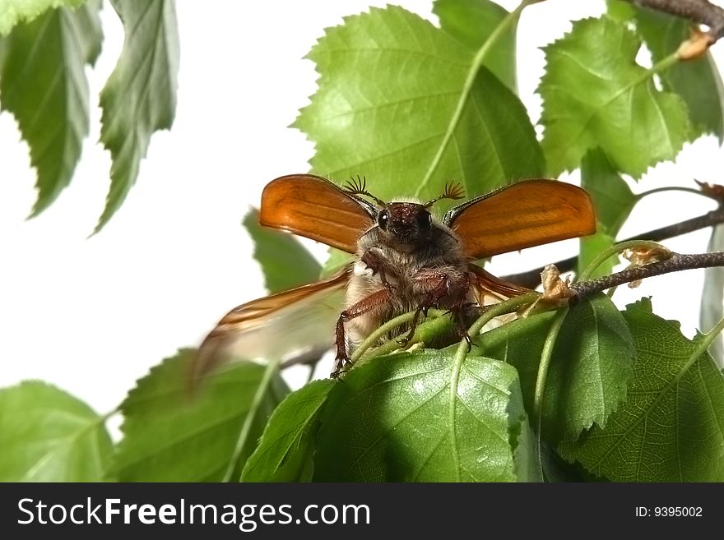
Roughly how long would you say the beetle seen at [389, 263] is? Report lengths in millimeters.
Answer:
45 millimeters
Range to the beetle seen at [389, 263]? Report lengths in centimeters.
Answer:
14.5 centimeters
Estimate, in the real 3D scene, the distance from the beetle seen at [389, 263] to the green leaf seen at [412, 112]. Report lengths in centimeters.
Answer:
4.9 centimeters
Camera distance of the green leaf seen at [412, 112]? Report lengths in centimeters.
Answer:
18.9 centimeters
